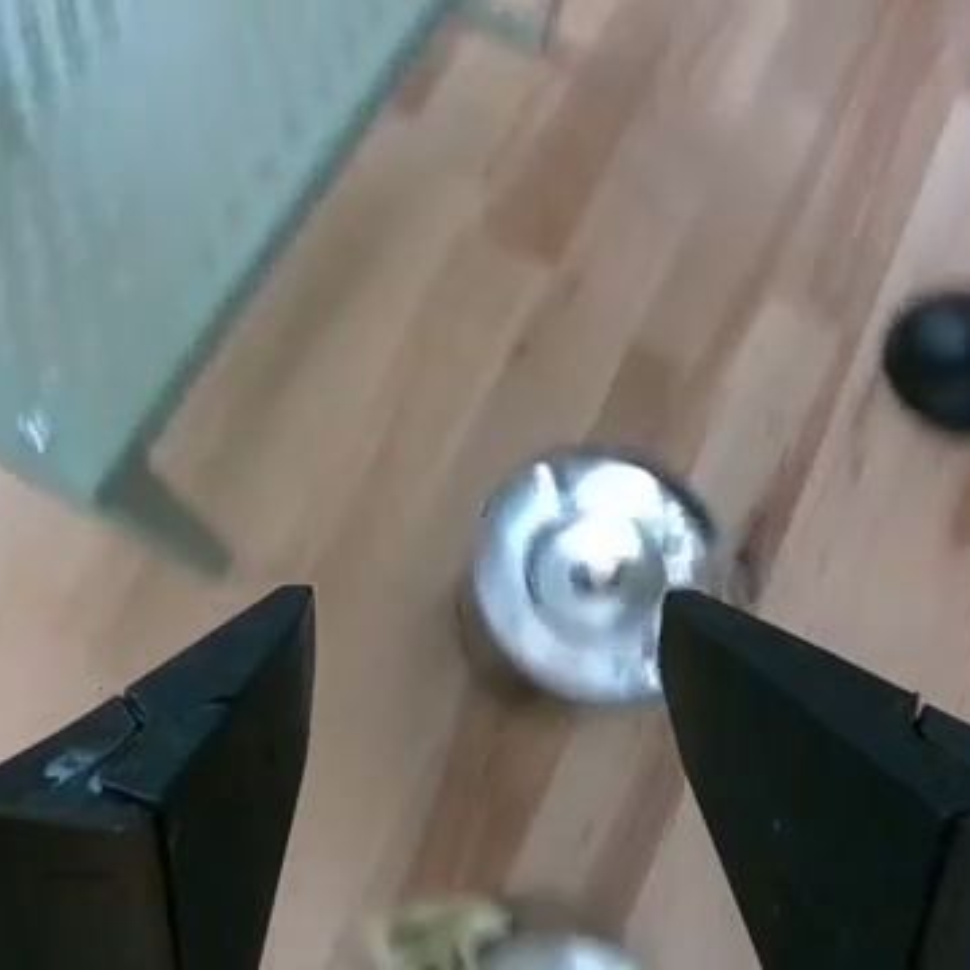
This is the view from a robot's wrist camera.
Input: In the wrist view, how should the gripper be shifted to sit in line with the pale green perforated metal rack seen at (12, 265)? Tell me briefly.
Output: 119 millimetres to the left and 33 millimetres up, roughly.
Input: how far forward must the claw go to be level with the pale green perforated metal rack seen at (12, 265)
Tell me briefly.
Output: About 147 millimetres, forward only.
